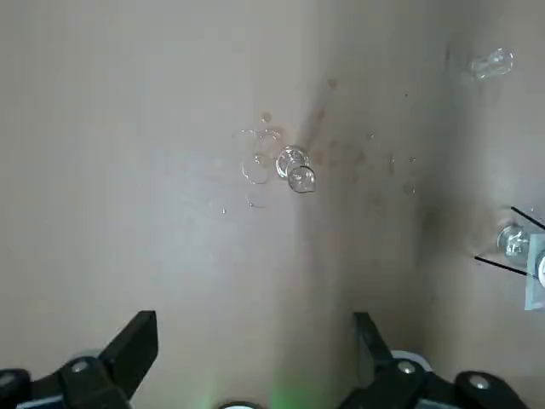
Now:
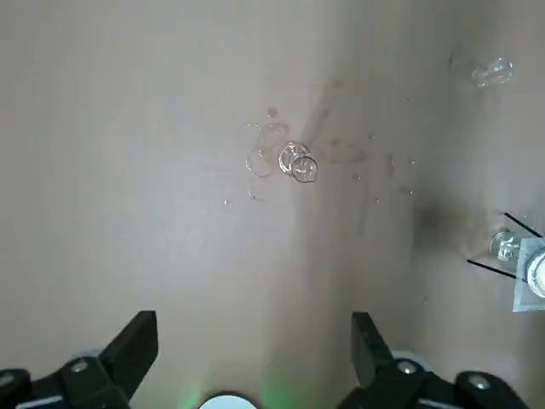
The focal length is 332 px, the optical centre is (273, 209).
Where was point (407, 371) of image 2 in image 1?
on the gripper
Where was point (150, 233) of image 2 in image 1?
[149, 245]
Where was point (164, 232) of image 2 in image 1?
[164, 244]
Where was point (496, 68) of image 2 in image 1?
[495, 59]
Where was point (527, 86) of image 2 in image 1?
[529, 76]
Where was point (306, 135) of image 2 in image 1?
[303, 138]
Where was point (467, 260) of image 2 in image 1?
[475, 257]
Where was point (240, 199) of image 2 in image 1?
[239, 207]
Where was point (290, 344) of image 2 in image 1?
[297, 351]
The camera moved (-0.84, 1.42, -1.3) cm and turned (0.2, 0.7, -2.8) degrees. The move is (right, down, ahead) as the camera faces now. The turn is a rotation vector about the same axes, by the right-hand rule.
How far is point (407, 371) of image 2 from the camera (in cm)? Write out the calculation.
Match in image 1: it moves with the camera, so can't triangulate
Depth by eye ≈ 9.3 cm
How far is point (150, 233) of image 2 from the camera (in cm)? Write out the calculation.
Match in image 1: (149, 245)
Lens distortion: small
With the camera's turn undone = (149, 245) rotated by (-0.2, -0.7, 2.8) degrees = (143, 240)
Parallax in x = 143 - 150 = -7 px, too small to triangulate
Depth by eye ≈ 63.5 cm
